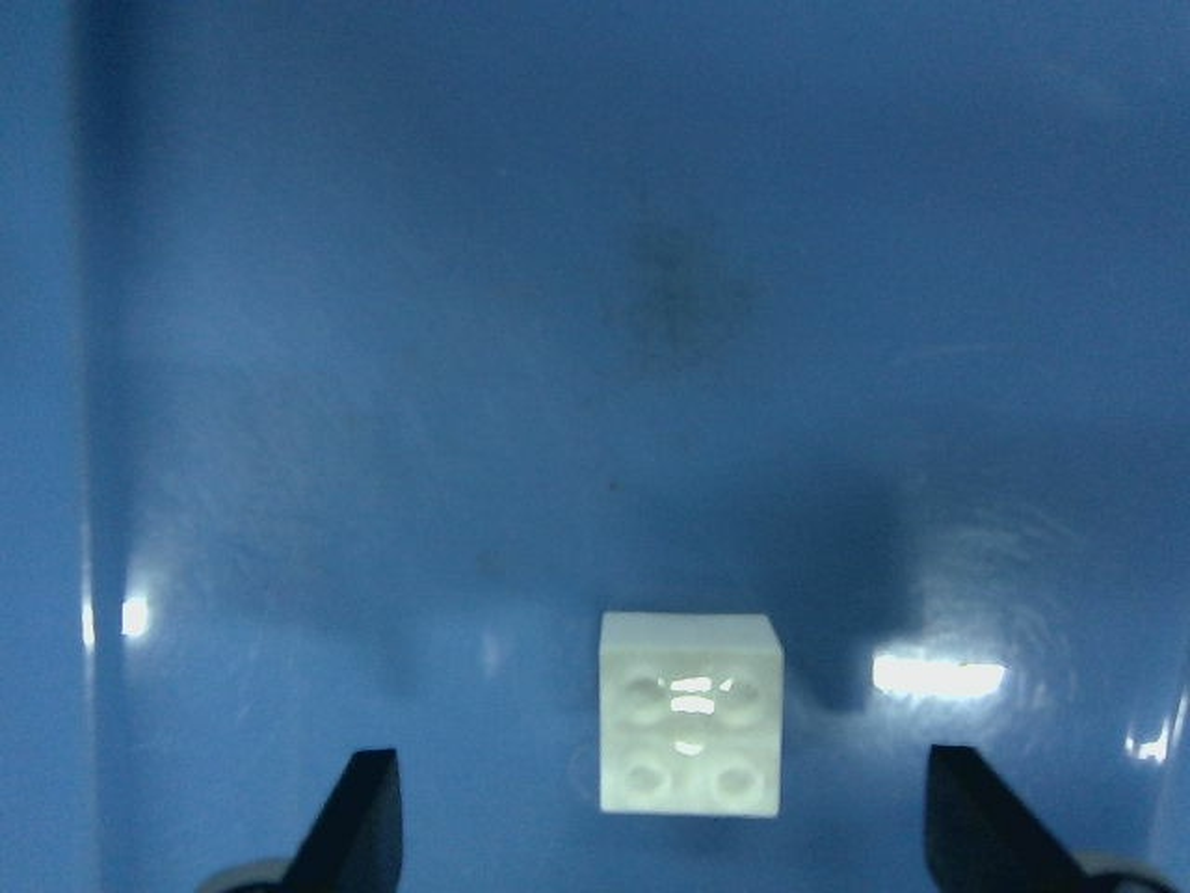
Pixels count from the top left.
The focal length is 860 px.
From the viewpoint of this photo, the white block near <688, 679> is 6 inches away.
